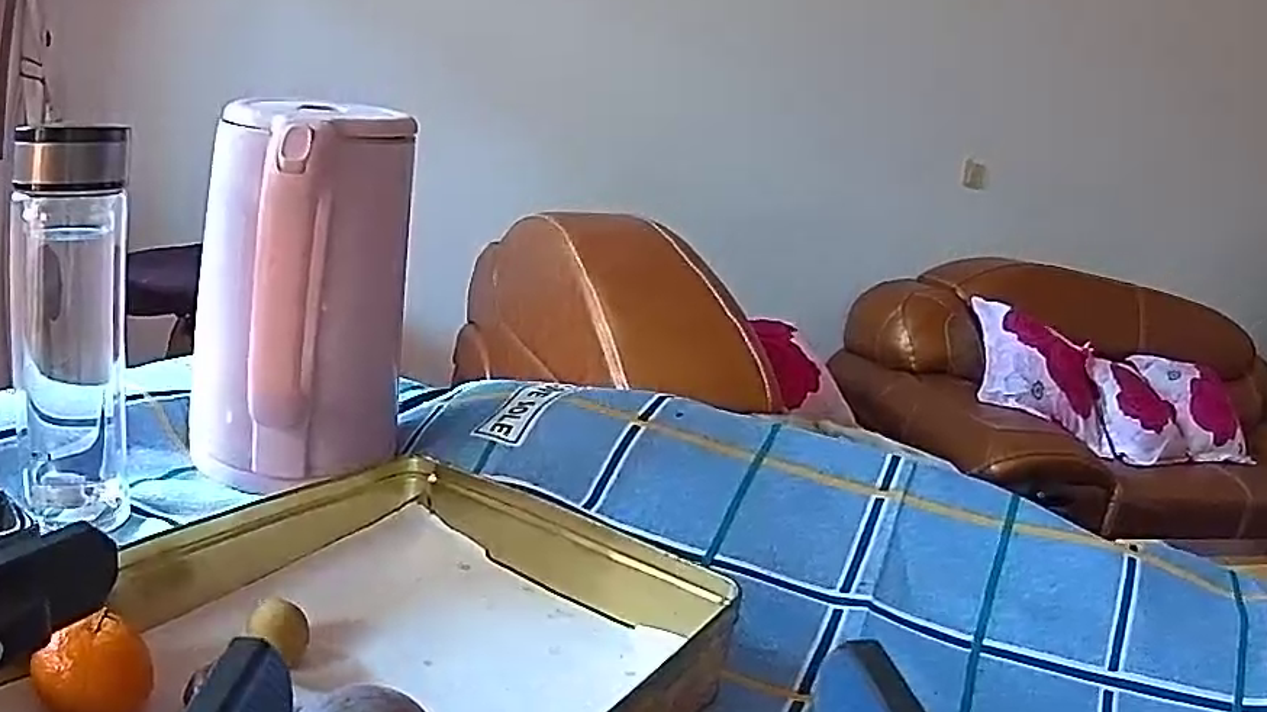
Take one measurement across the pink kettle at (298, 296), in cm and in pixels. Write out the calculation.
Actual size ~ 12.4 cm
Endpoints: (199, 290), (403, 304)
Size in the image = sqrt((403 - 199)**2 + (304 - 290)**2) = 204 px
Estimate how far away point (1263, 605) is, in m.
0.370
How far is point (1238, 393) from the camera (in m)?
2.590
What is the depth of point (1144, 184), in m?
2.754
